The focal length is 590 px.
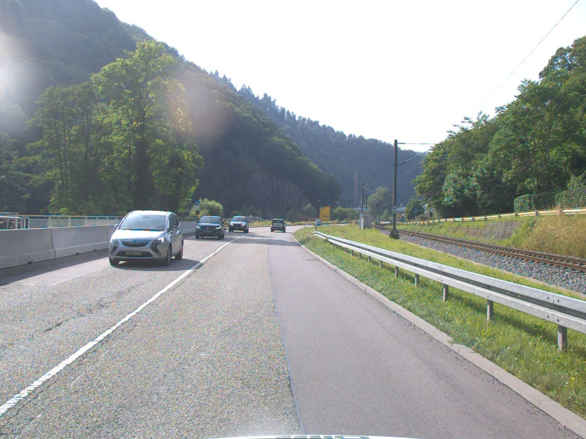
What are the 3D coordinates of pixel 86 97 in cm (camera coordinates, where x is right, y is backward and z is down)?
(-1859, -5323, -1048)

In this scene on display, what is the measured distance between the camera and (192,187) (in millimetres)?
74373

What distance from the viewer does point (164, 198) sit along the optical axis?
68576 millimetres

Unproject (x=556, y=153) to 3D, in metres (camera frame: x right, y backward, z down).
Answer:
(22.55, -50.59, -5.39)

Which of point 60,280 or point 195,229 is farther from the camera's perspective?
point 195,229

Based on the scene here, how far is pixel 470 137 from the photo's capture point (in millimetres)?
72152

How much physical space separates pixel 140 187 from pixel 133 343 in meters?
52.6

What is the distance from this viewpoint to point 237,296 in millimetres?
11778

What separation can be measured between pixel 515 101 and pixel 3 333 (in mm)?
46866

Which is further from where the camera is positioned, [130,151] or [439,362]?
[130,151]

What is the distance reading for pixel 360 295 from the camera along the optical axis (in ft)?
39.5

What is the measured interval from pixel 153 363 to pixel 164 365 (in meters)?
0.14

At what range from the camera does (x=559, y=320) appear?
632cm

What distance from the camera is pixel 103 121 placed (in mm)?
56831

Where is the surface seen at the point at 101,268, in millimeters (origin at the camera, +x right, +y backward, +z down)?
(-5514, -17023, 1351)

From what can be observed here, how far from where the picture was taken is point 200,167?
227ft

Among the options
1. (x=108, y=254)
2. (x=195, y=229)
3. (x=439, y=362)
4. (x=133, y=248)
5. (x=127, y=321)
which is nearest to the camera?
(x=439, y=362)

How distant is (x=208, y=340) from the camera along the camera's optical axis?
24.9 feet

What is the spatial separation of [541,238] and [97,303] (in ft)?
81.9

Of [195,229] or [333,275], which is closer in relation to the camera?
[333,275]

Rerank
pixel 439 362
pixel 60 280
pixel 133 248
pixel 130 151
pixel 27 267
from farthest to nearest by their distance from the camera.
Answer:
pixel 130 151
pixel 133 248
pixel 27 267
pixel 60 280
pixel 439 362

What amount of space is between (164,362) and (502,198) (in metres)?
60.1

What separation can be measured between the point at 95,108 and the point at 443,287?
5176 centimetres
